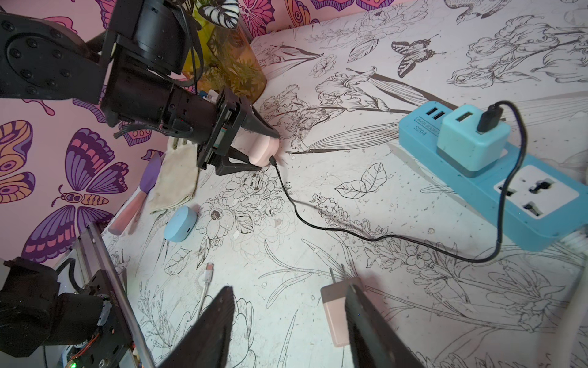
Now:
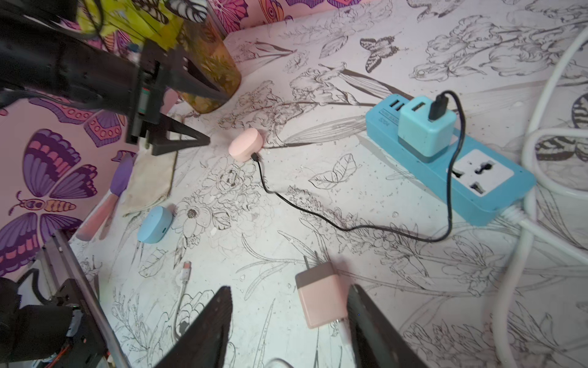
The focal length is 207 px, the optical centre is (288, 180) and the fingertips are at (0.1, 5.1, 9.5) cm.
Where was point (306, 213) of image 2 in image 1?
[332, 223]
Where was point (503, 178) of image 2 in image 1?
[565, 199]
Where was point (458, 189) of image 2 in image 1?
[509, 209]
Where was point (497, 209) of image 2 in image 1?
[558, 235]
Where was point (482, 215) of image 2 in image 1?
[537, 239]
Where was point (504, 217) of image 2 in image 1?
[564, 244]
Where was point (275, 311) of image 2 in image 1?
[298, 322]
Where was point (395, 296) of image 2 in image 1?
[430, 321]
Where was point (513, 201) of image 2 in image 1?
[577, 227]
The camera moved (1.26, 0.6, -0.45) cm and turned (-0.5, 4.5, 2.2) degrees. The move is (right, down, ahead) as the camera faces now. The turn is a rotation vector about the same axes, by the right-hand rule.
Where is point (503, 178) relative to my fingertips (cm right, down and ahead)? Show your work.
Same point in image 1: (565, 199)
Lens distortion: small
Corrected for the turn = (565, 199) rotated by (0.5, -4.5, -2.2) degrees = (524, 186)
Shift in x = 524 - 503 = 21 px
Pixels from centre = 524 - 288 = 236 px
Depth = (focal length * move right - pixels from centre * move ahead) / shift = (207 * 1.26 - 236 * (-0.45)) / 21 = (260.82 - (-106.2)) / 21 = 367.02 / 21 = 17.5 cm
Right of the camera = (x - centre x) * depth / focal length = (503 - 288) * 17.5 / 207 = 18.2 cm
Down from the camera = (y - centre y) * depth / focal length = (178 - 180) * 17.5 / 207 = -0.2 cm
Offset = (right, down, depth) - fingertips = (18.2, -0.2, 17.5) - (0.1, 5.1, 9.5) = (18.1, -5.3, 8.0) cm
Would closing now pinch that exact spot? no
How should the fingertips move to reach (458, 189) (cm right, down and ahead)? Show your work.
Same point in image 1: (509, 209)
Lens distortion: small
Corrected for the turn = (509, 209) rotated by (0.5, -4.5, -2.2) degrees = (477, 198)
Shift in x = 477 - 458 = 19 px
Pixels from centre = 477 - 288 = 189 px
Depth = (focal length * move right - pixels from centre * move ahead) / shift = (207 * 1.26 - 189 * (-0.45)) / 19 = (260.82 - (-85.05)) / 19 = 345.87 / 19 = 18.2 cm
Right of the camera = (x - centre x) * depth / focal length = (458 - 288) * 18.2 / 207 = 14.9 cm
Down from the camera = (y - centre y) * depth / focal length = (189 - 180) * 18.2 / 207 = 0.8 cm
Offset = (right, down, depth) - fingertips = (14.9, 0.8, 18.2) - (0.1, 5.1, 9.5) = (14.8, -4.3, 8.7) cm
Would closing now pinch that exact spot? no
